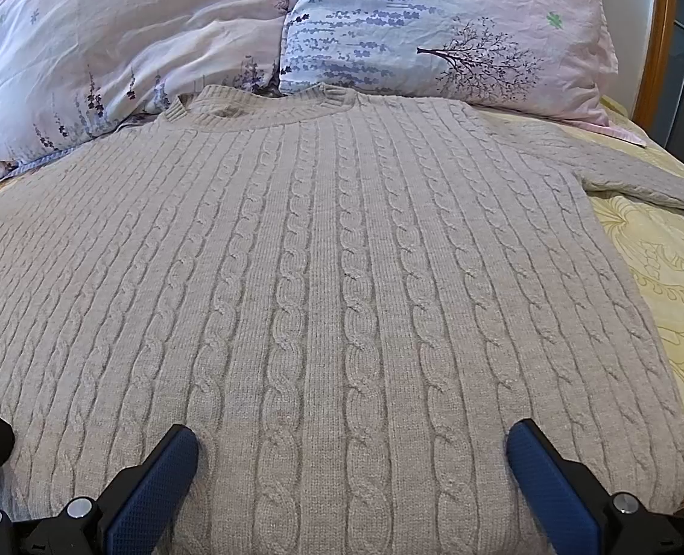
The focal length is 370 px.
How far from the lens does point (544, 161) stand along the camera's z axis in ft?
0.811

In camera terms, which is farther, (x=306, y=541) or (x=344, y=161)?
(x=344, y=161)

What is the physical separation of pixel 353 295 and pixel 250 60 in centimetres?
36.2

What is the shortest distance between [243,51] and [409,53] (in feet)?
0.608

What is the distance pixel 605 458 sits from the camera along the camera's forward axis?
8.9 cm

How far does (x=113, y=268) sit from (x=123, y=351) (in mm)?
64

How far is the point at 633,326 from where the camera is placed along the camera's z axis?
12.9cm

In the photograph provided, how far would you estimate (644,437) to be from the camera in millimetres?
91

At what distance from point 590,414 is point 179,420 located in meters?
0.141

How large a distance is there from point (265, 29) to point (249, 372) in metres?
0.420

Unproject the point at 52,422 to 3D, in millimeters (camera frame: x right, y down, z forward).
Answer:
(-115, 52, 105)

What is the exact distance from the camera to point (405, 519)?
0.278ft

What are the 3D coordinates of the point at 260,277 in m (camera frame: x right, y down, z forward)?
(-0.035, 0.000, 0.159)

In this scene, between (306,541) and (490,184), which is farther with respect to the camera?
(490,184)

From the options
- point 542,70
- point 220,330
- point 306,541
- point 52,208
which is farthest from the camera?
point 542,70

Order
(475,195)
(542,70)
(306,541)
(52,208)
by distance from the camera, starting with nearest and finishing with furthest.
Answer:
(306,541) < (475,195) < (52,208) < (542,70)

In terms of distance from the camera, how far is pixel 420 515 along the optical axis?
0.279ft

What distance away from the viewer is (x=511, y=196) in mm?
211

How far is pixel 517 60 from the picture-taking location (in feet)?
1.085

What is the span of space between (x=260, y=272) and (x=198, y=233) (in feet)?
0.183

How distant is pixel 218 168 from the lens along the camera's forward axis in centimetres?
25.7

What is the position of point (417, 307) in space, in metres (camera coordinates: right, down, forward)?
(0.029, 0.011, 0.144)
